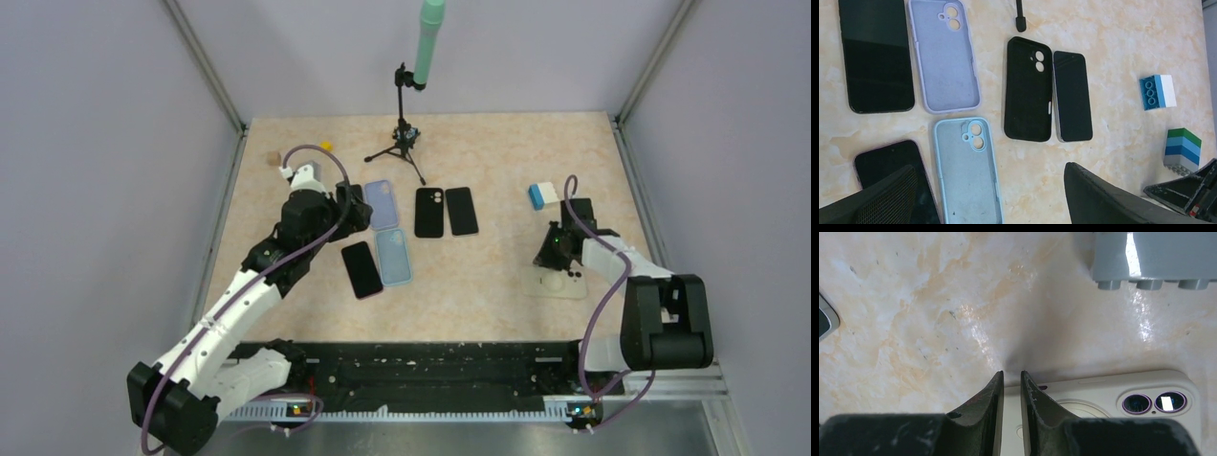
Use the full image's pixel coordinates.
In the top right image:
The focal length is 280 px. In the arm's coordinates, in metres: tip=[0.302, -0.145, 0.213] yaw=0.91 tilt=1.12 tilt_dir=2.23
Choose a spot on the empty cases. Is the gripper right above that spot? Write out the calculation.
Empty cases: pixel (944, 53)
Where the gripper would land: (912, 178)
Error right in the image ≈ 0.028 m
Error up in the image ≈ 0.159 m
Image right, in the arm's axes = (cos(yaw), sin(yaw)) = (cos(0.91), sin(0.91)) = (0.614, 0.790)
Image up, in the arm's axes = (-sin(yaw), cos(yaw)) = (-0.790, 0.614)
Move = error right · image right + error up · image up = 0.028 · (0.614, 0.790) + 0.159 · (-0.790, 0.614) = (-0.108, 0.120) m
Goal = tip + move = (0.302, -0.145) + (-0.108, 0.120) = (0.194, -0.025) m
Distance to move = √((-0.108)² + 0.120²) = 0.161 m
Lined up (within 0.02 m)? 0.161 ≥ 0.02, so no
